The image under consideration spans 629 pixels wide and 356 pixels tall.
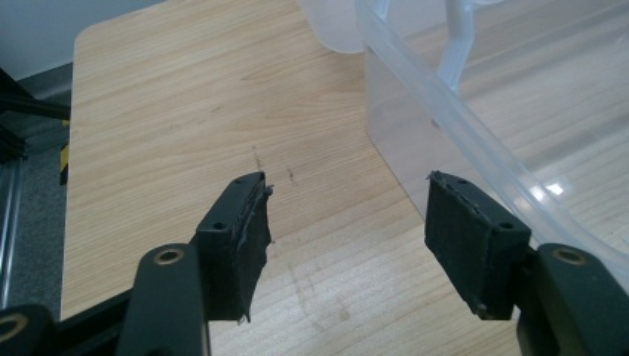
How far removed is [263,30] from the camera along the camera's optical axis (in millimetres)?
332

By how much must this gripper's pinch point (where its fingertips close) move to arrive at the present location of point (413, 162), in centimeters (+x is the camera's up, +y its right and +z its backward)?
(1.6, 4.8, -7.5)

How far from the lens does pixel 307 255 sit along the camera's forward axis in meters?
0.206

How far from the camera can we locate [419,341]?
17.3 cm

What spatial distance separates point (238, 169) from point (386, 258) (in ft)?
0.415

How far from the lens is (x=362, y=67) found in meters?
0.287

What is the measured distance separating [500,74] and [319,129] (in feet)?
0.513

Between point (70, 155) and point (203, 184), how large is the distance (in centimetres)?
13.3

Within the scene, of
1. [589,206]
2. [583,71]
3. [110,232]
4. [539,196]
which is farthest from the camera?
[583,71]

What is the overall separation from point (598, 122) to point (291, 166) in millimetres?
224

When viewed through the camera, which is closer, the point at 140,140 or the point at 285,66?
the point at 140,140

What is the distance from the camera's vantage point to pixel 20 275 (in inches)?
35.19

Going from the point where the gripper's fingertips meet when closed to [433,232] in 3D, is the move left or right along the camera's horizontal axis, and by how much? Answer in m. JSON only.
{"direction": "right", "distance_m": 0.027}

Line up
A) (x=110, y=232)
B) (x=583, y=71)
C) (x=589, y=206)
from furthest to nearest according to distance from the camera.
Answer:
(x=583, y=71)
(x=110, y=232)
(x=589, y=206)

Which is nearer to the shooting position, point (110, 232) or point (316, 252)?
point (316, 252)

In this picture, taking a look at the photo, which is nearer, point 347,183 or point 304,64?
point 347,183

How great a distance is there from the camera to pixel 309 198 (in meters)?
0.227

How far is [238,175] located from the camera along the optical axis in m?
0.244

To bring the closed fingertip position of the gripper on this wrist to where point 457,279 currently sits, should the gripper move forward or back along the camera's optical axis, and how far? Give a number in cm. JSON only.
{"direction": "back", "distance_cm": 2.8}

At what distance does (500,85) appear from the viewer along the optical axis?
25.8 cm

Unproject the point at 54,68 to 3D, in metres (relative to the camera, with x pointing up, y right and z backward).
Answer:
(0.420, -1.010, -1.236)

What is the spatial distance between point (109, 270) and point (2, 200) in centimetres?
119.6

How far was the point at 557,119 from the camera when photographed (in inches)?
9.23

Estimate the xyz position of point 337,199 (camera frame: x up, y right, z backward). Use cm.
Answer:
(-1.5, 1.5, -22.3)

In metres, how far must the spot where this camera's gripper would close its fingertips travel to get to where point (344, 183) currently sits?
0.116

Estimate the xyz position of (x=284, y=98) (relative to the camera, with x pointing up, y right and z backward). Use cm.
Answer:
(6.8, -2.7, -27.9)

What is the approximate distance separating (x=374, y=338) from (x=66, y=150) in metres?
1.315
